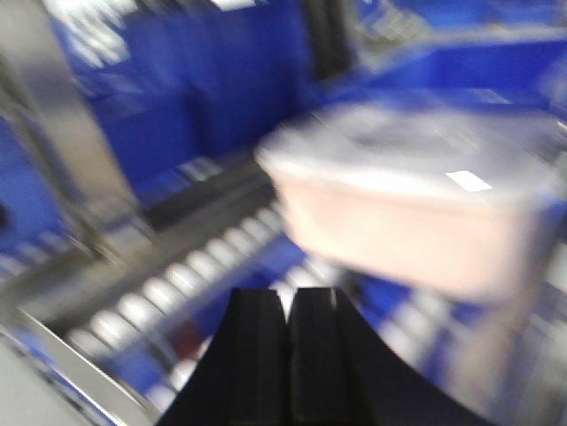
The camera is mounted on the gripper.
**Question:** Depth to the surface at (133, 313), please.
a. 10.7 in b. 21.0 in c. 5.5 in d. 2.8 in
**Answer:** b

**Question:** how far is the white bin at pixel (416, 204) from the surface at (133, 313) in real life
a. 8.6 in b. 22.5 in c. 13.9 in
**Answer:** c

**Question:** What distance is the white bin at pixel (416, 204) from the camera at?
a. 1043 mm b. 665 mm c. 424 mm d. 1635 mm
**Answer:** c

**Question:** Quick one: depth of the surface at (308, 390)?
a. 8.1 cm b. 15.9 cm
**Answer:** a

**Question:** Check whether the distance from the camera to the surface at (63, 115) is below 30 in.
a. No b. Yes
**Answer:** b

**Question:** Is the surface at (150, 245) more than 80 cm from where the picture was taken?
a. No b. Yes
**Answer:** a

